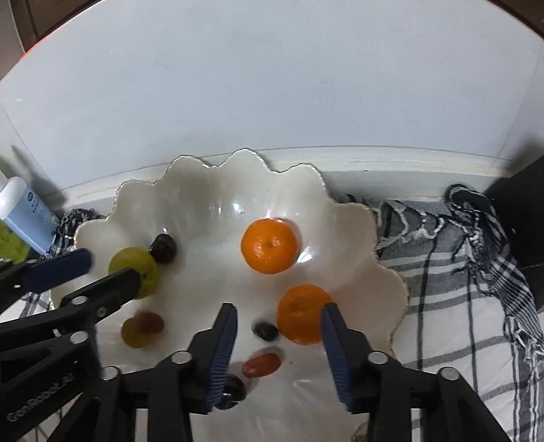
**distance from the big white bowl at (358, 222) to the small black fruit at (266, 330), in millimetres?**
My estimate is 111 mm.

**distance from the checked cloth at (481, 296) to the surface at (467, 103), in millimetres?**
My estimate is 201 mm.

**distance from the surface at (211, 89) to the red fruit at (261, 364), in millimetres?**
My estimate is 223 mm.

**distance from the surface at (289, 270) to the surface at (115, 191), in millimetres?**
My estimate is 224 mm.

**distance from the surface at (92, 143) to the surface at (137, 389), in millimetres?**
My estimate is 260 mm.

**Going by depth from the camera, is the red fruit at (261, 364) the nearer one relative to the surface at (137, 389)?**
No.

